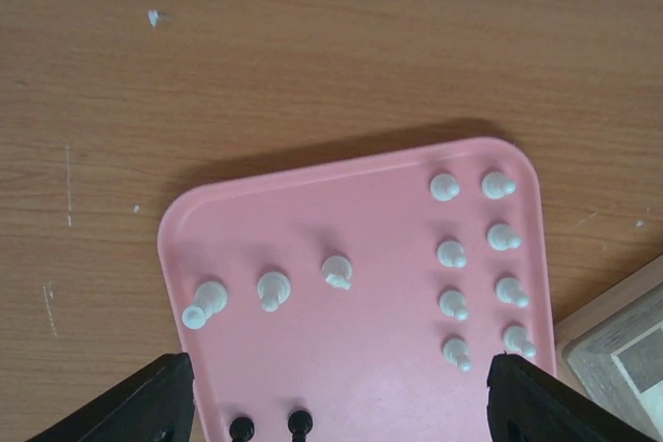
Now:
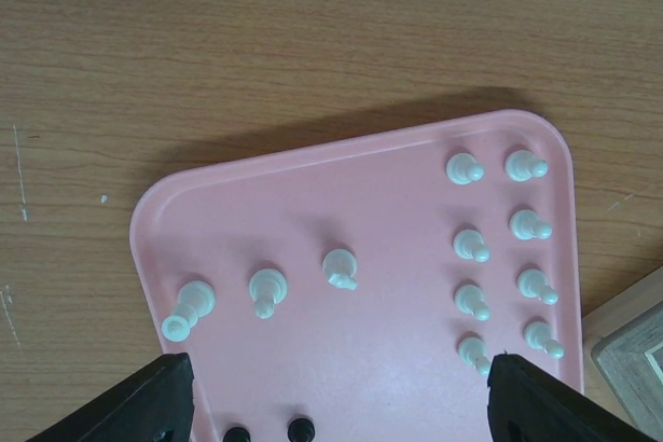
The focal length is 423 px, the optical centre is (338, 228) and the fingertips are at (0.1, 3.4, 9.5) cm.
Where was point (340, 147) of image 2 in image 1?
[338, 167]
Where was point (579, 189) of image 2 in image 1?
[548, 206]
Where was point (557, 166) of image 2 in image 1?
[526, 186]
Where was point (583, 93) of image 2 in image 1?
[549, 124]
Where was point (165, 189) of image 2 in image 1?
[188, 200]
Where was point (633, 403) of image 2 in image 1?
[602, 402]
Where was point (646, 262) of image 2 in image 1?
[612, 273]
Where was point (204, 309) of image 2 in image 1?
[218, 304]
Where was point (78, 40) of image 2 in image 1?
[123, 77]
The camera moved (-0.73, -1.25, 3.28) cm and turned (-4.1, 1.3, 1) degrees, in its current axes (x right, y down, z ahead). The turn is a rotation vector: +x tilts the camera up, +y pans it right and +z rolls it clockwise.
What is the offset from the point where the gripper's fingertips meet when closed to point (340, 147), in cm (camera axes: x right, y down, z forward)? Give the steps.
Same point in image 1: (338, 167)
Lens distortion: small
With the camera's turn undone = (338, 167) rotated by (4.1, -1.3, -1) degrees = (327, 136)
Disparity in x = 327 − 340 = -13 px
Pixels from centre = 327 − 338 = -11 px
Depth = (focal length × move right − pixels from centre × move ahead) / disparity = (423 × (-0.73) − (-11) × 3.28) / (-13) = (-308.79 − (-36.08)) / (-13) = -272.71 / (-13) = 21.0 cm
Right of the camera = (x − centre x) × depth / focal length = (340 − 338) × 21.0 / 423 = 0.1 cm
Down from the camera = (y − centre y) × depth / focal length = (147 − 228) × 21.0 / 423 = -4.0 cm
From the fingertips = (right, down, depth) − fingertips = (0.1, -4.0, 21.0) − (0.1, 3.4, 9.5) = (0.0, -7.4, 11.5) cm
Would the fingertips close on that exact spot? no
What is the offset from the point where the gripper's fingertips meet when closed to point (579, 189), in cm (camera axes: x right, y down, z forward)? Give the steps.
Same point in image 1: (548, 206)
Lens distortion: small
With the camera's turn undone = (548, 206) rotated by (4.1, -1.3, -1) degrees = (537, 172)
Disparity in x = 537 − 579 = -42 px
Pixels from centre = 537 − 338 = 199 px
Depth = (focal length × move right − pixels from centre × move ahead) / disparity = (423 × (-0.73) − 199 × 3.28) / (-42) = (-308.79 − 652.72) / (-42) = -961.51 / (-42) = 22.9 cm
Right of the camera ≈ 13.2 cm
Down from the camera ≈ -2.2 cm
From the fingertips = (right, down, depth) − fingertips = (13.2, -2.2, 22.9) − (0.1, 3.4, 9.5) = (13.1, -5.6, 13.4) cm
Would the fingertips close on that exact spot? no
